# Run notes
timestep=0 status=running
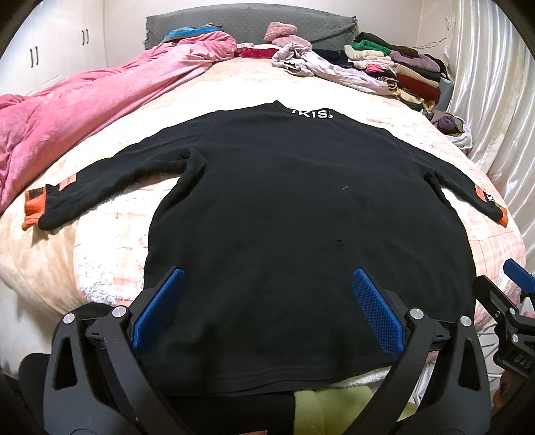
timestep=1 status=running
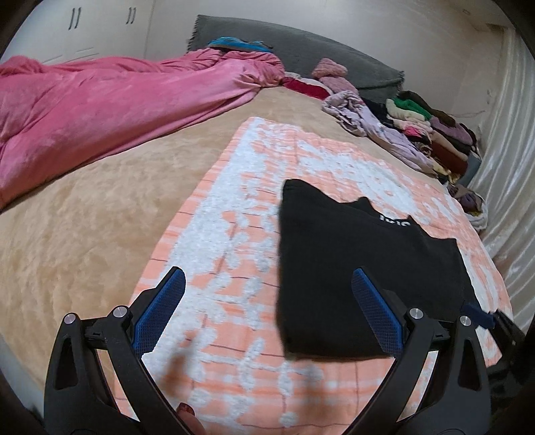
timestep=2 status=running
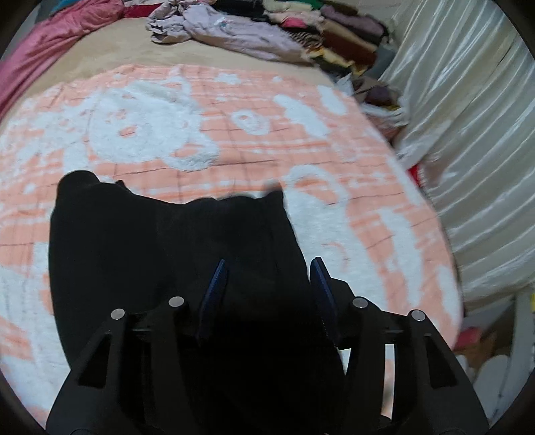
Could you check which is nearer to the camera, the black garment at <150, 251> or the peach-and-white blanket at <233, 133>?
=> the black garment
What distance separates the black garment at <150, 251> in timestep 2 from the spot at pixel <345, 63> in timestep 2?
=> 168.4 centimetres
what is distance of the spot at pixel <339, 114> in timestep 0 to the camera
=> 39.5 centimetres
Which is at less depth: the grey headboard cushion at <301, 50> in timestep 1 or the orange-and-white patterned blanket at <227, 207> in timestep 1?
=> the orange-and-white patterned blanket
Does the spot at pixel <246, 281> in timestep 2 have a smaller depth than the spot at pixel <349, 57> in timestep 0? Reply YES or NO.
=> YES
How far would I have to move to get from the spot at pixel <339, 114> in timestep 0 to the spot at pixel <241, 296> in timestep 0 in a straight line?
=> 41.1 centimetres
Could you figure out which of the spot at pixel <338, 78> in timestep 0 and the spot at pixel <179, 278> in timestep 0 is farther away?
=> the spot at pixel <338, 78> in timestep 0
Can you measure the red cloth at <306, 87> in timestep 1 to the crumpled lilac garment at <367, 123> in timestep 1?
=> 80.3 centimetres
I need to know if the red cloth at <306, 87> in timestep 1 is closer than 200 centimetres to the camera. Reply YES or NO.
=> YES
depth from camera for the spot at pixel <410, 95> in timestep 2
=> 111.3 centimetres
